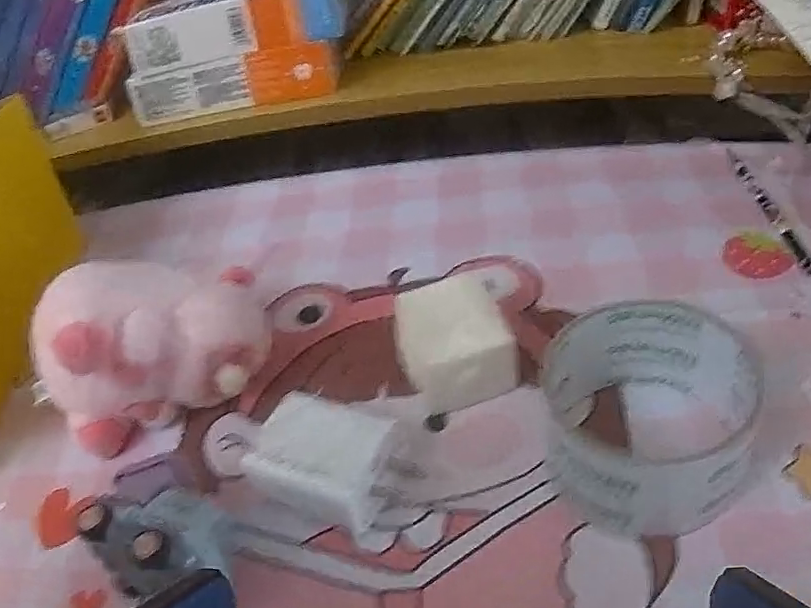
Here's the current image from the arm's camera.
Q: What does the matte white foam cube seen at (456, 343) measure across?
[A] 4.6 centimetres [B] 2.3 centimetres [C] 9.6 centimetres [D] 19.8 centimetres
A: [A]
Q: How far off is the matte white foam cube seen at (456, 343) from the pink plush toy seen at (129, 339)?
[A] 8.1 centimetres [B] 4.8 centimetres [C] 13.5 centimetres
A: [C]
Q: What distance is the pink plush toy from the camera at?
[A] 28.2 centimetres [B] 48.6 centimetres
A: [A]
